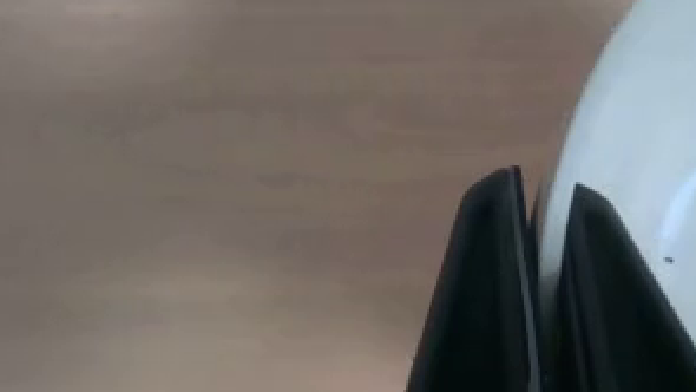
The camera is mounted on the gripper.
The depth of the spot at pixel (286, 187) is 24.6 cm.
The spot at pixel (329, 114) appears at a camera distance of 25.0 cm.
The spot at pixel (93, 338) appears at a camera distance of 24.0 cm.
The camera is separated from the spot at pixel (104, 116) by 25.1 cm.
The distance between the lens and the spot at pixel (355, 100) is 25.1 cm.
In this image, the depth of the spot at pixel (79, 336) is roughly 24.0 cm.
